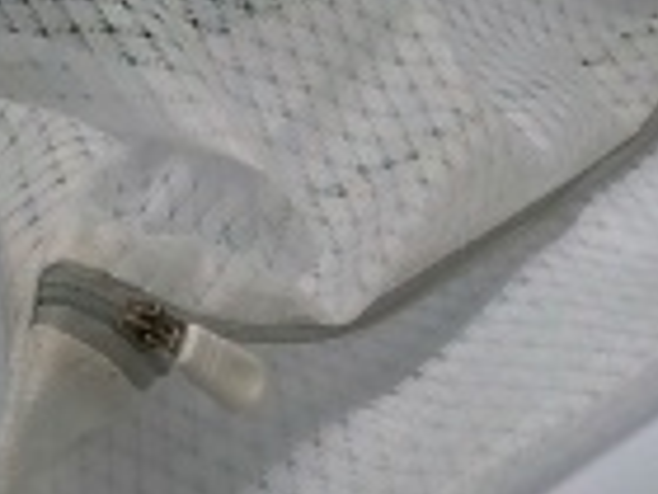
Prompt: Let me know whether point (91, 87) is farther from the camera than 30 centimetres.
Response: No

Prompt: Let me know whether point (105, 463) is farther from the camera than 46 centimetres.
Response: No

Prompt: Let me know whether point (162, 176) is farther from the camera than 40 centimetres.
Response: No

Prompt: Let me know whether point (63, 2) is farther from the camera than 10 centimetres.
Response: Yes

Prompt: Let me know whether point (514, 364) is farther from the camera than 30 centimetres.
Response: No

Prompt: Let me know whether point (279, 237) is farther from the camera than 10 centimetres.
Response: Yes

